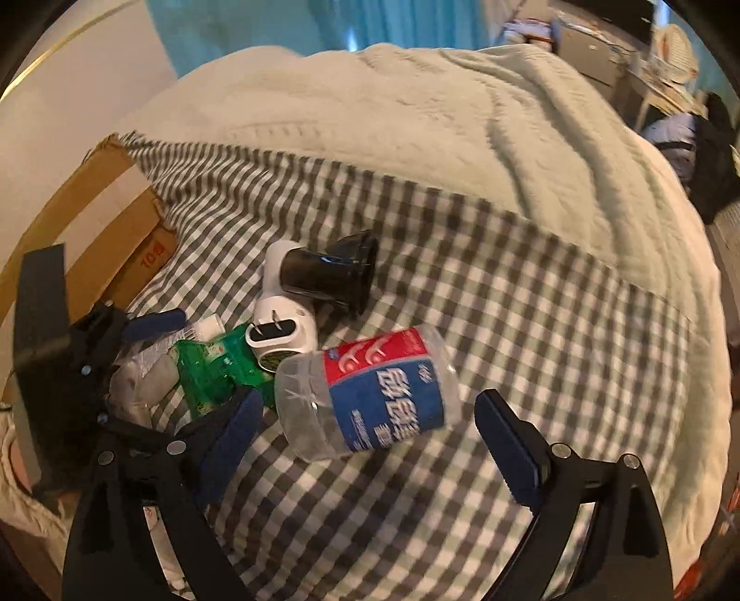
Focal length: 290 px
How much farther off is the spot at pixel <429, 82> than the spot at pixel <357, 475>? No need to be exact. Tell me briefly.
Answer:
The gap is 0.18 m.
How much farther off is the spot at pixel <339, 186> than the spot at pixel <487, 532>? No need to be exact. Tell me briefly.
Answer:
The gap is 0.11 m.
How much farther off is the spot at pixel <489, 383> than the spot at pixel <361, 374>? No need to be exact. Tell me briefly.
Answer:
The gap is 0.04 m.
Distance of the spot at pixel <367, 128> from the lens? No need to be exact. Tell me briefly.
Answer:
0.25 m from the camera.
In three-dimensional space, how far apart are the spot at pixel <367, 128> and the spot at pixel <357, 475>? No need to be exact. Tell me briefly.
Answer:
It's about 0.30 m.
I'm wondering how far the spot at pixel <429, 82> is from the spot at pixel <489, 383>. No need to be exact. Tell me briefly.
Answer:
Straight line: 0.42 m.
